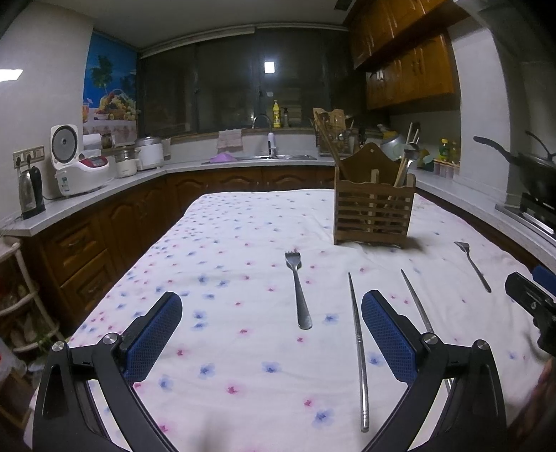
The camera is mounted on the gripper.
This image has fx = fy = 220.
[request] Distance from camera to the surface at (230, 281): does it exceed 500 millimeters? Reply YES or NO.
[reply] NO
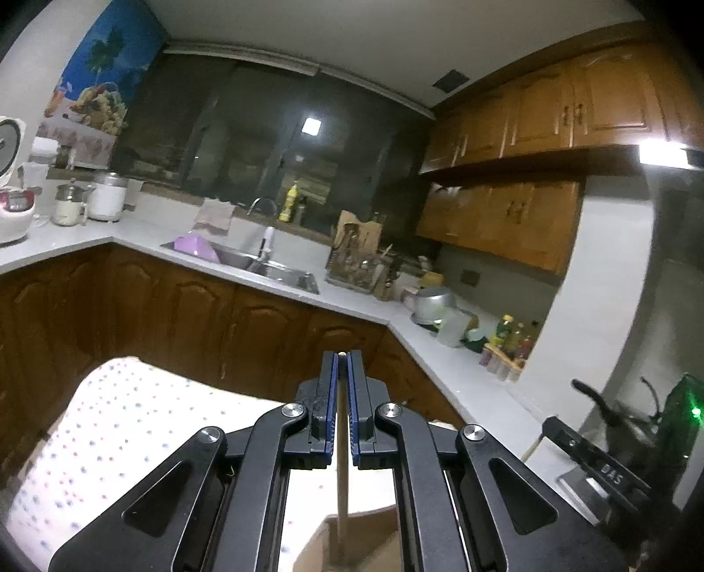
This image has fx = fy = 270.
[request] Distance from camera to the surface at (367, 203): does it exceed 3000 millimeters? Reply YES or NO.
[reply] NO
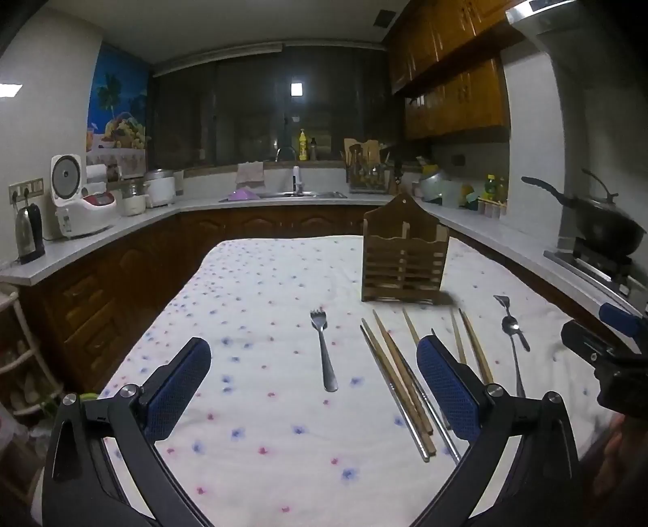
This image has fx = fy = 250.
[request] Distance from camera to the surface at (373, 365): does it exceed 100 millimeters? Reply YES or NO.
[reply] YES
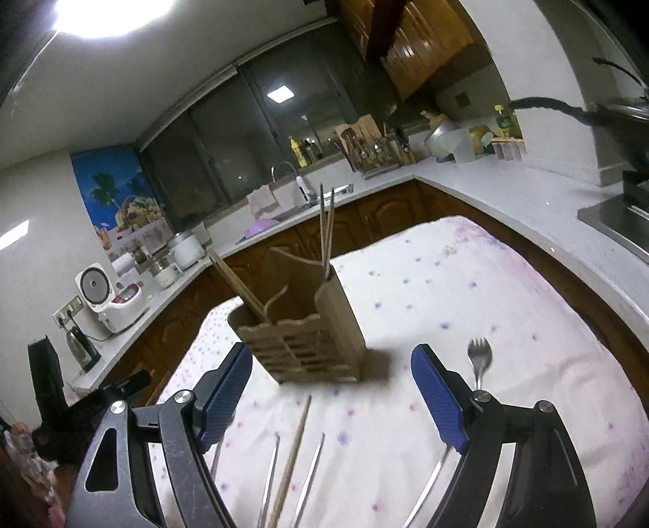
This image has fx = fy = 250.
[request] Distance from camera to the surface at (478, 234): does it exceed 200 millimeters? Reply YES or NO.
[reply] YES
